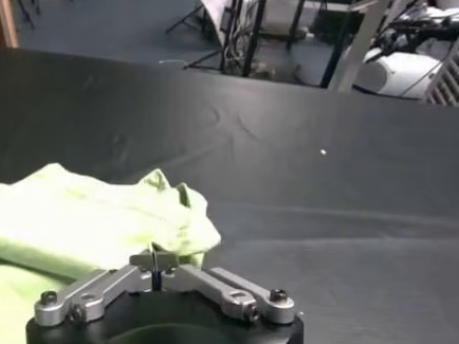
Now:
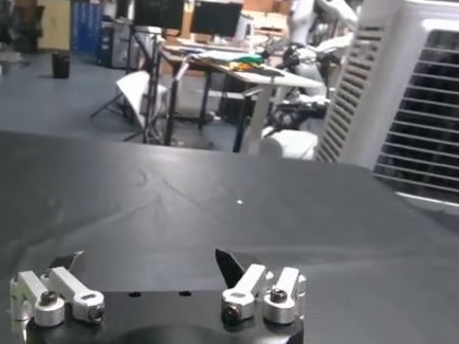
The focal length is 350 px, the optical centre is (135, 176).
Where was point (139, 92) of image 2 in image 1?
[221, 5]
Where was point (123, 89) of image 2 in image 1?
[203, 0]
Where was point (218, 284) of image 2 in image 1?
[283, 245]
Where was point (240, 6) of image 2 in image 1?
out of view
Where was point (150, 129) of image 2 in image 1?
[230, 48]
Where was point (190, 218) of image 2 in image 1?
[262, 167]
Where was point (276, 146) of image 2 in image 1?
[381, 73]
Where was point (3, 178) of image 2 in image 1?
[70, 109]
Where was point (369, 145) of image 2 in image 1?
out of view
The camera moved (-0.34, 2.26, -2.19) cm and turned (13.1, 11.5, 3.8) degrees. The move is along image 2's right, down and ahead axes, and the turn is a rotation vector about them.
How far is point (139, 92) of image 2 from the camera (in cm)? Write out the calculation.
Match in image 1: (221, 5)
Lens distortion: small
Corrected for the turn = (221, 5) rotated by (-13.1, -11.5, -3.8) degrees = (137, 96)
Shift in y = 96 - 92 = 4 px, too small to triangulate
Depth by eye: about 331.4 cm
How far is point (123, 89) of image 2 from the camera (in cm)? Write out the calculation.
Match in image 1: (203, 0)
Lens distortion: small
Corrected for the turn = (203, 0) rotated by (-13.1, -11.5, -3.8) degrees = (121, 92)
Shift in y = 92 - 89 = 3 px, too small to triangulate
Depth by eye: about 318.2 cm
